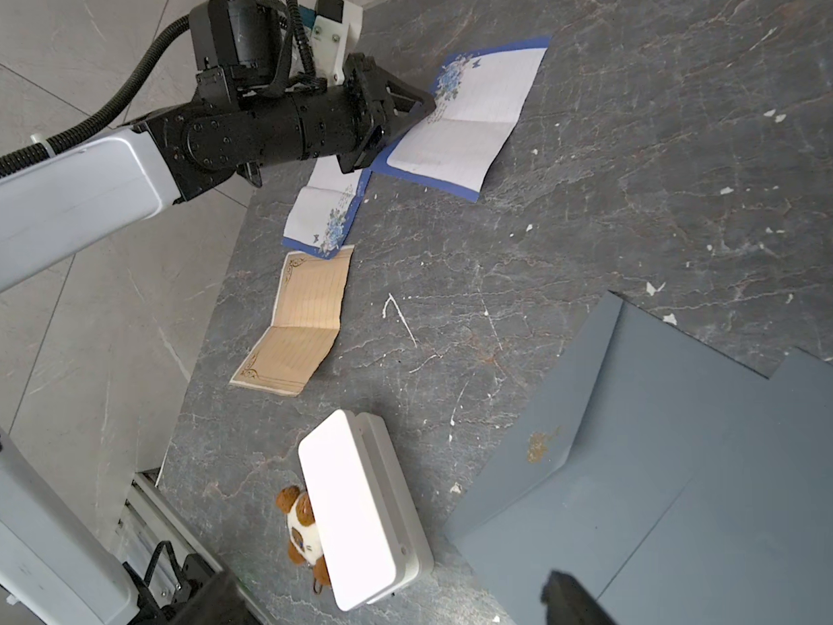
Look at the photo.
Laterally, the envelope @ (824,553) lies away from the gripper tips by 22.2 centimetres to the right.
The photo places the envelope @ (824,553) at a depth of 23.7 centimetres.
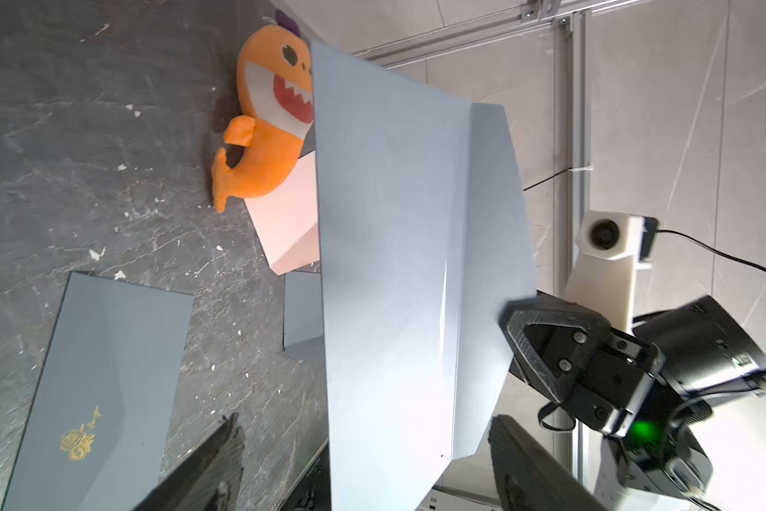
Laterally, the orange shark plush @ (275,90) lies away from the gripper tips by 10.9 centimetres to the left.
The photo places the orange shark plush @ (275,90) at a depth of 36.5 centimetres.
